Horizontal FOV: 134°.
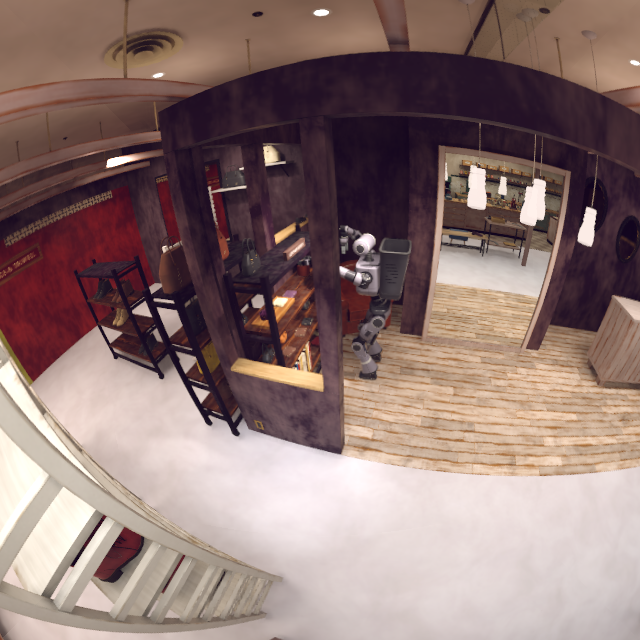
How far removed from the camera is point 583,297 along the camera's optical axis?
8.992 feet

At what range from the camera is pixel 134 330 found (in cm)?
266.0

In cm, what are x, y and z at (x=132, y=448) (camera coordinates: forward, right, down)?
(207.8, -186.5, 127.8)

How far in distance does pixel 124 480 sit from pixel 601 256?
6263 mm

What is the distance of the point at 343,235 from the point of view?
7.674 ft

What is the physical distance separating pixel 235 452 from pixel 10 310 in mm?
4407

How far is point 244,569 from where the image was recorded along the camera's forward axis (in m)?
0.758

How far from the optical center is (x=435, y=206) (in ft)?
7.895

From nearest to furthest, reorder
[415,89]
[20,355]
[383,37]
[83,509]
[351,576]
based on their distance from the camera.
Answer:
[83,509] → [415,89] → [351,576] → [383,37] → [20,355]

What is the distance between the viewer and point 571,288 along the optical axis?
2.774 m

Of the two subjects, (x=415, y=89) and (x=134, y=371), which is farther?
(x=134, y=371)

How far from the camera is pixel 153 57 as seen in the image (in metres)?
1.056

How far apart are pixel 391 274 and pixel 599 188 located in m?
3.327

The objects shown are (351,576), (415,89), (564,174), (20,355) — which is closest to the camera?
(415,89)

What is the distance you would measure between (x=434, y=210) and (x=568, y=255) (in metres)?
1.654

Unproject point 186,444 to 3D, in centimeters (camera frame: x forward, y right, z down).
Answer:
(217.3, -124.5, 116.1)

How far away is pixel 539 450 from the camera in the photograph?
1721 mm

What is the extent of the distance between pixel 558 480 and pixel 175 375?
416.0 centimetres

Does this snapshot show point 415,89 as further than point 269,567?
No

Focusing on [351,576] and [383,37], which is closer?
[351,576]

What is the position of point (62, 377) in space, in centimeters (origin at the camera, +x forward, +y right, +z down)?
(292.2, -407.8, 91.1)

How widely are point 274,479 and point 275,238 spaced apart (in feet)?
6.619

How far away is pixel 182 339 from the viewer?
5.968 feet
